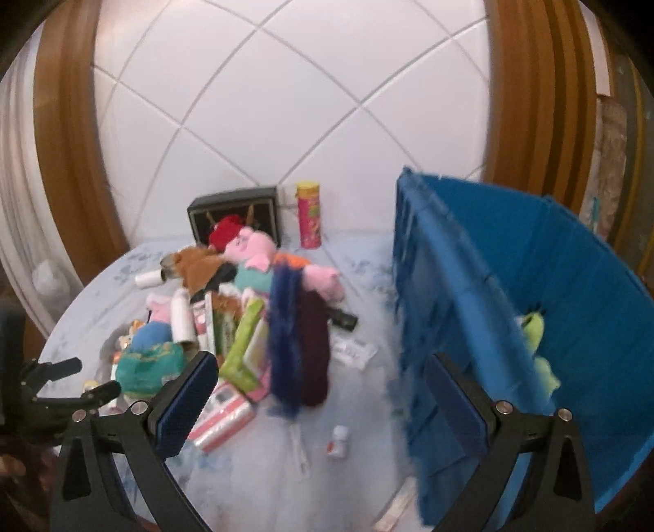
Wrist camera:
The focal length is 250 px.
From the camera, the spot at (399, 121) is more distant than the spot at (447, 224) by 15.6 inches.
Comparing the spot at (328, 307) and the spot at (247, 208), the smaller distance from the camera belongs to the spot at (328, 307).
Measured in 3D, the distance from the spot at (230, 95) to the spot at (447, 224) is 29.9 inches.
The camera is separated from the spot at (168, 88) by 21.8 inches.
The camera is separated from the spot at (230, 95) by 23.7 inches.
From the lens, the spot at (386, 115) is about 25.0 inches away.
